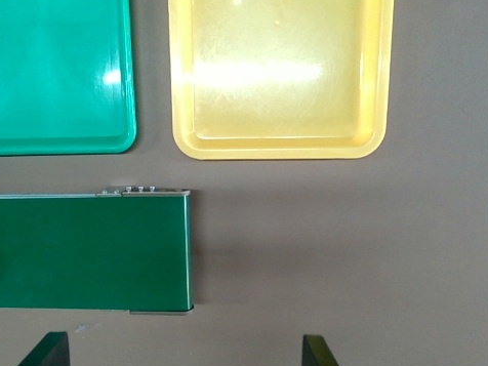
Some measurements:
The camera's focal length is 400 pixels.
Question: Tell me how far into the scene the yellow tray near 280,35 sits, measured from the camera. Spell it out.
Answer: Twenty inches

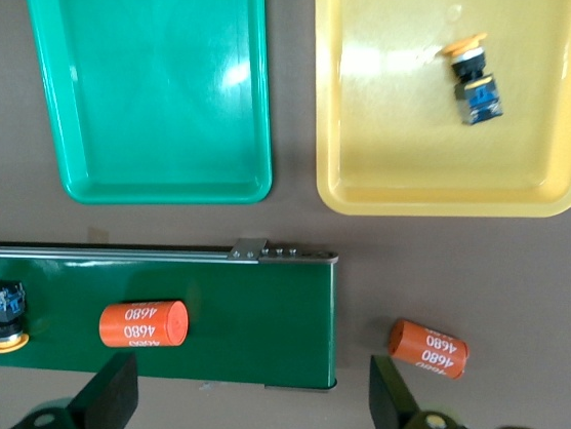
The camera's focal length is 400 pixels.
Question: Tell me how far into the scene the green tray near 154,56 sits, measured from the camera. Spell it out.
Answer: Seventeen inches

